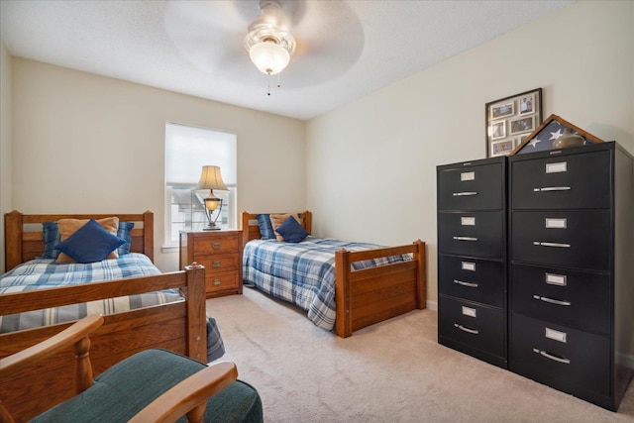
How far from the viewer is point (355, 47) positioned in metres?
2.55

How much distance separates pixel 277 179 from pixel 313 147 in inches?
30.4

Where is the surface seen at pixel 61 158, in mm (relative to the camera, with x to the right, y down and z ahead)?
(-2563, -528, 2957)

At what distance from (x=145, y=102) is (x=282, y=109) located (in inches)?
67.4

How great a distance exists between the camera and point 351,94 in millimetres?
3646

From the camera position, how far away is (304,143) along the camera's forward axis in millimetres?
4762

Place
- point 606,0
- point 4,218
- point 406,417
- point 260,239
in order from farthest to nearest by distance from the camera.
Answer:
point 260,239
point 4,218
point 606,0
point 406,417

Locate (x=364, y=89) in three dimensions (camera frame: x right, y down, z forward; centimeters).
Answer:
(56, -145, 349)

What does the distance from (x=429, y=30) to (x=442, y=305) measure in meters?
2.15

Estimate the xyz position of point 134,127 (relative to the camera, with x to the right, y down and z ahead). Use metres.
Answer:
(-2.07, -0.95, 3.33)

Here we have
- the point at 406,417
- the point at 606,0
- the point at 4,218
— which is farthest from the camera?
the point at 4,218

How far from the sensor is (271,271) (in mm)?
3260

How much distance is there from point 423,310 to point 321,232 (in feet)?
6.49

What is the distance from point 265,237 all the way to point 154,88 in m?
2.23

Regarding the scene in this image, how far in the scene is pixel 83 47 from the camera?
2578mm

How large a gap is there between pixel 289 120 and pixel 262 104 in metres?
0.69

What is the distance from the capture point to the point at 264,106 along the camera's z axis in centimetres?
408

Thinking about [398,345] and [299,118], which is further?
[299,118]

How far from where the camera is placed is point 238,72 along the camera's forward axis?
3.00 meters

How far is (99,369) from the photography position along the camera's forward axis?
1386 millimetres

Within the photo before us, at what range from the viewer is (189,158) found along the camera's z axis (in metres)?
3.76

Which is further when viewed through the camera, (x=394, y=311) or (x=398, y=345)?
(x=394, y=311)

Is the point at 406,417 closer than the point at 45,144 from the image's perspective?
Yes
